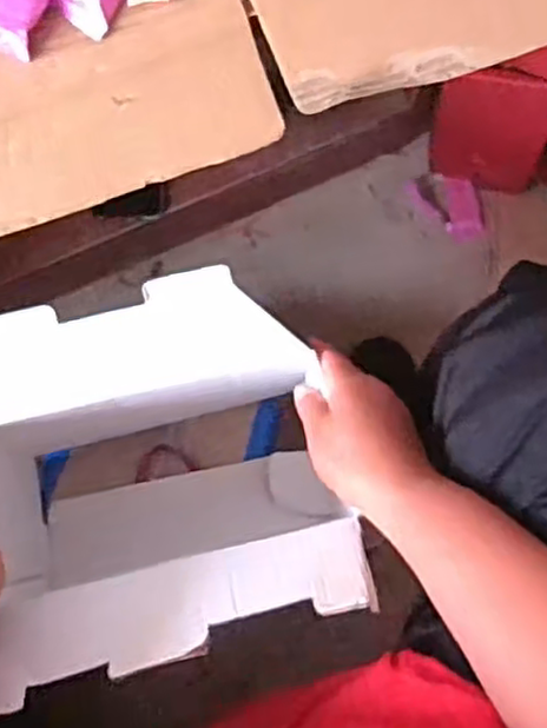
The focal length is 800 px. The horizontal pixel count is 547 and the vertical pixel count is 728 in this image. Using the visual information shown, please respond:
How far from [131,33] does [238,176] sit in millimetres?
347

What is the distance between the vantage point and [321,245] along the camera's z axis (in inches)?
40.32

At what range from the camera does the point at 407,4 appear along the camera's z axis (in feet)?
1.76

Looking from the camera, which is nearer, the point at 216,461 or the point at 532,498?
the point at 532,498

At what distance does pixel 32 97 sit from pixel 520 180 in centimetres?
63.5

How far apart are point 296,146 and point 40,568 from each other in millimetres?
496

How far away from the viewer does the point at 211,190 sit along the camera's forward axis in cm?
85.8

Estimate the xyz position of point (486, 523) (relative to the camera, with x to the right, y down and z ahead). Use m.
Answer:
(0.120, 0.087, 0.483)

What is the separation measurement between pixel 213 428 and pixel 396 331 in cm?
33.4

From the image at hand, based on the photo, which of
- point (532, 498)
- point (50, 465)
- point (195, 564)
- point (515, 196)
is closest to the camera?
point (532, 498)

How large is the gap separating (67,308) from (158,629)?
1.837ft

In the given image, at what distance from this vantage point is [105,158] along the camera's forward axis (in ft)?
1.74

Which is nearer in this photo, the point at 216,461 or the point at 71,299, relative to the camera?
the point at 216,461

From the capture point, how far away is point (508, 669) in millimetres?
439

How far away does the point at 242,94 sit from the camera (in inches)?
21.08

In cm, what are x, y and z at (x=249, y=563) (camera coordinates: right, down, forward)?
(-1.7, 12.6, 55.1)

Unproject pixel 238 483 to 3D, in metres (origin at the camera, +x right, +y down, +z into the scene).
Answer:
(-0.033, 0.105, 0.766)

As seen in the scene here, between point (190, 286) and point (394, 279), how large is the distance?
1.662 feet

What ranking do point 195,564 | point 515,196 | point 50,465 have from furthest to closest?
point 515,196 → point 50,465 → point 195,564

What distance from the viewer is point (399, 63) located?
53.8cm

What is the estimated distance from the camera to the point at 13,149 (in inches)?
20.27

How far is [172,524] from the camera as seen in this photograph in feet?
2.55
